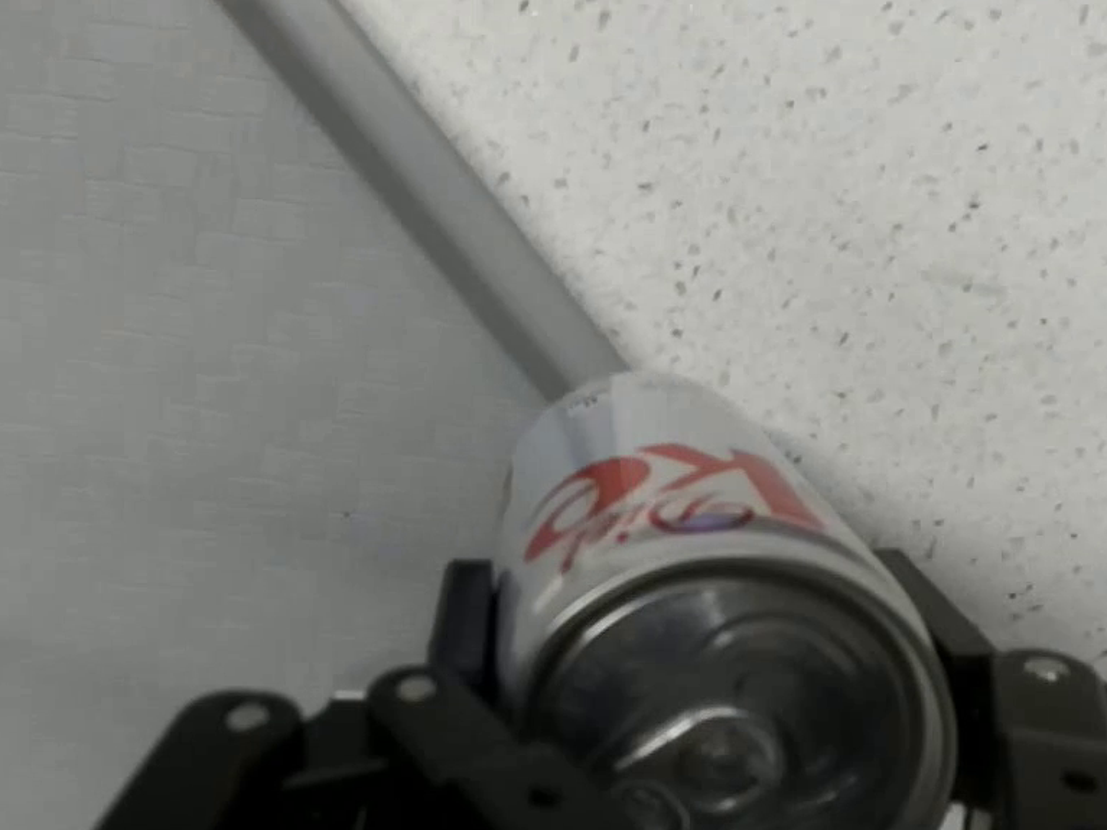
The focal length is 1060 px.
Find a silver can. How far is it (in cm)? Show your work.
Position in the image: (718, 661)
Endpoints: (500, 606), (911, 606)
Size in the image = 911 - 500 = 411 px
Real size: about 5.3 cm
Distance from the camera = focal length * real size / size in the image = 1060 * 5.3 / 411 = 13.7 cm
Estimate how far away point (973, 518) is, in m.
0.256
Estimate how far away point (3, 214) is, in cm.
24.5
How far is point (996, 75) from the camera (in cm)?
22.4
